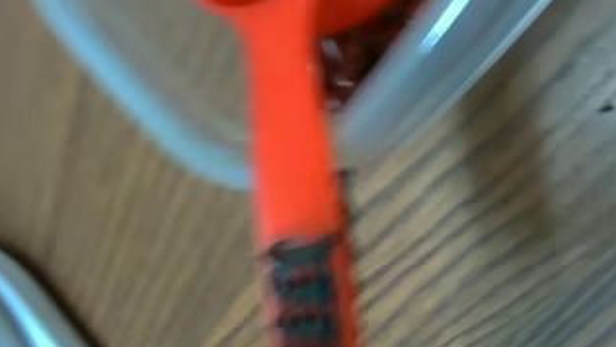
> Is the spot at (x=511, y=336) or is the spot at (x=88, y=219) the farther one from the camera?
the spot at (x=88, y=219)
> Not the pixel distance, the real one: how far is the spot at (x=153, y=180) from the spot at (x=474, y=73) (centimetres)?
17.6 cm
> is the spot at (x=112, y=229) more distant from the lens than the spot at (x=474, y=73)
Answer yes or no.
yes
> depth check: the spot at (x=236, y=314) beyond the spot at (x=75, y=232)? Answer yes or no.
no
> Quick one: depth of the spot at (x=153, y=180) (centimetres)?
25.6 cm
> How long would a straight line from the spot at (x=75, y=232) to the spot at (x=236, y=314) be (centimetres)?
9.9 cm
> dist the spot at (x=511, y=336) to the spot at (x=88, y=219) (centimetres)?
19.2 cm
